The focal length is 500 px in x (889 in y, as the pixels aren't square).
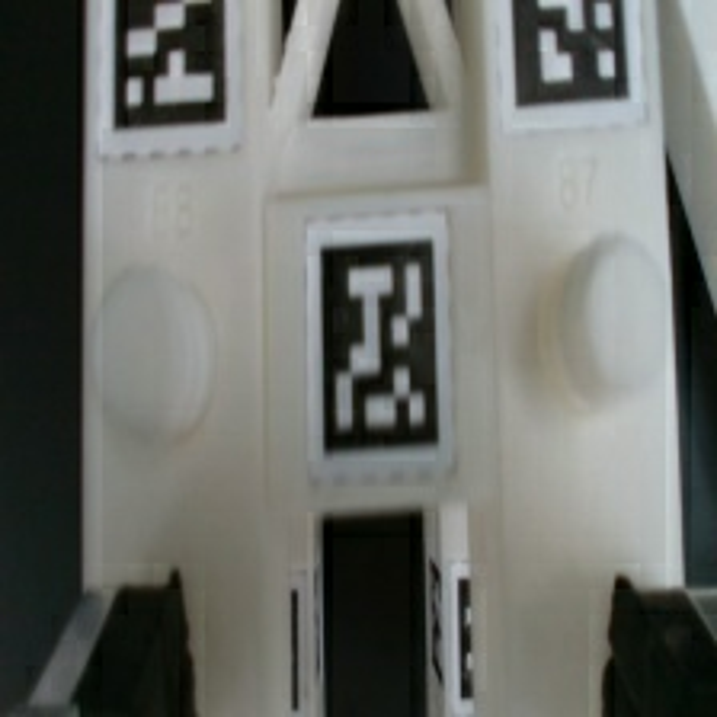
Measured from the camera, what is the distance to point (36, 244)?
0.18 metres

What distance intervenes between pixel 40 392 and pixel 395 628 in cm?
14.5

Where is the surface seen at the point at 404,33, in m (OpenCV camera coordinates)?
(0.014, -0.062, 0.176)

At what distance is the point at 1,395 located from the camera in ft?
0.62

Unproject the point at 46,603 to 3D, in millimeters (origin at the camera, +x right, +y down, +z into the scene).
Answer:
(-126, 56, 201)

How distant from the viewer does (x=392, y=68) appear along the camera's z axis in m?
0.18

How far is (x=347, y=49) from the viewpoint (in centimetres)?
17.6

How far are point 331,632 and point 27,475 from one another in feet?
0.40

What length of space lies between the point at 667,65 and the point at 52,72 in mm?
206

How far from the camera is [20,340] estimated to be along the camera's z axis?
187 millimetres

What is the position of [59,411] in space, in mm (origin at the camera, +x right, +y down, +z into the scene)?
(-115, 12, 191)

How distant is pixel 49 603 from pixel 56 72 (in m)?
0.12

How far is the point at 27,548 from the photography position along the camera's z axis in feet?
0.65

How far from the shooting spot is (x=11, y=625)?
0.20 metres

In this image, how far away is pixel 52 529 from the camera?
0.20 metres

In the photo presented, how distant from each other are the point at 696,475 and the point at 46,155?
0.25 metres

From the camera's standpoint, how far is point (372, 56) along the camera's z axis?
0.578 ft

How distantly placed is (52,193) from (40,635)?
10.0cm
